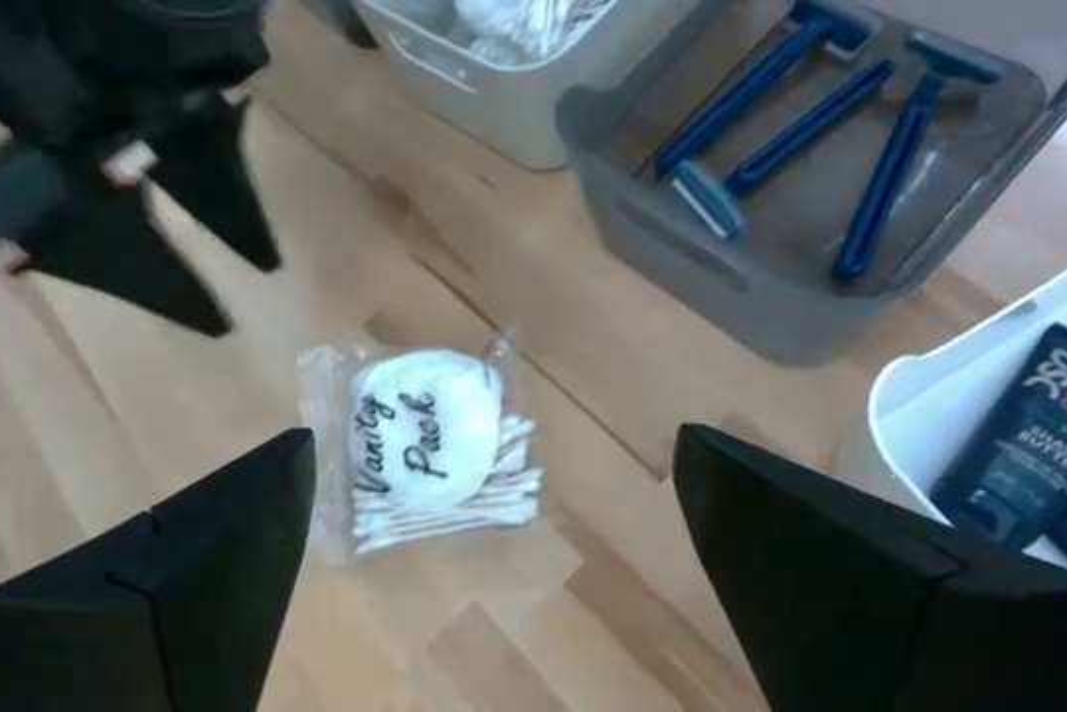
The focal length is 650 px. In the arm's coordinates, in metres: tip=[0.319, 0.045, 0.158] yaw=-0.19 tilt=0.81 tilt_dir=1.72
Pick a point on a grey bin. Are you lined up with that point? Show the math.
Grey bin: pixel (749, 279)
Going straight down, the gripper lands at: (617, 551)
Gap right in the image ≈ 0.058 m
Gap up in the image ≈ 0.079 m
Image right, in the arm's axes = (cos(yaw), sin(yaw)) = (cos(-0.19), sin(-0.19)) = (0.982, -0.189)
Image up, in the arm's axes = (-sin(yaw), cos(yaw)) = (0.189, 0.982)
Move = gap right · image right + gap up · image up = 0.058 · (0.982, -0.189) + 0.079 · (0.189, 0.982) = (0.072, 0.067) m
New position = tip + move = (0.319, 0.045) + (0.072, 0.067) = (0.391, 0.112) m
Distance to move = √(0.072² + 0.067²) = 0.098 m
Lined up (within 0.02 m)? 0.098 ≥ 0.02, so no
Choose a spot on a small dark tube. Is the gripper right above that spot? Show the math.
Small dark tube: pixel (1008, 493)
Going straight down, the gripper lands at: (617, 551)
Gap right in the image ≈ 0.128 m
Gap up in the image ≈ 0.011 m
Image right, in the arm's axes = (cos(yaw), sin(yaw)) = (cos(-0.19), sin(-0.19)) = (0.982, -0.189)
Image up, in the arm's axes = (-sin(yaw), cos(yaw)) = (0.189, 0.982)
Move = gap right · image right + gap up · image up = 0.128 · (0.982, -0.189) + 0.011 · (0.189, 0.982) = (0.128, -0.013) m
New position = tip + move = (0.319, 0.045) + (0.128, -0.013) = (0.447, 0.032) m
Distance to move = √(0.128² + (-0.013)²) = 0.129 m
Lined up (within 0.02 m)? 0.129 ≥ 0.02, so no
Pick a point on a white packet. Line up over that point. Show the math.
White packet: pixel (423, 428)
Going straight down, the gripper lands at: (617, 551)
Gap right in the image ≈ -0.072 m
Gap up in the image ≈ 0.049 m
Image right, in the arm's axes = (cos(yaw), sin(yaw)) = (cos(-0.19), sin(-0.19)) = (0.982, -0.189)
Image up, in the arm's axes = (-sin(yaw), cos(yaw)) = (0.189, 0.982)
Move = gap right · image right + gap up · image up = -0.072 · (0.982, -0.189) + 0.049 · (0.189, 0.982) = (-0.061, 0.062) m
New position = tip + move = (0.319, 0.045) + (-0.061, 0.062) = (0.258, 0.107) m
Distance to move = √((-0.061)² + 0.062²) = 0.087 m
Already lined up (within 0.02 m)? 0.087 ≥ 0.02, so no
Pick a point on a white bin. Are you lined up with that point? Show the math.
White bin: pixel (494, 99)
Going straight down, the gripper lands at: (617, 551)
Gap right in the image ≈ -0.028 m
Gap up in the image ≈ 0.186 m
Image right, in the arm's axes = (cos(yaw), sin(yaw)) = (cos(-0.19), sin(-0.19)) = (0.982, -0.189)
Image up, in the arm's axes = (-sin(yaw), cos(yaw)) = (0.189, 0.982)
Move = gap right · image right + gap up · image up = -0.028 · (0.982, -0.189) + 0.186 · (0.189, 0.982) = (0.008, 0.188) m
New position = tip + move = (0.319, 0.045) + (0.008, 0.188) = (0.327, 0.233) m
Distance to move = √(0.008² + 0.188²) = 0.188 m
Lined up (within 0.02 m)? 0.188 ≥ 0.02, so no
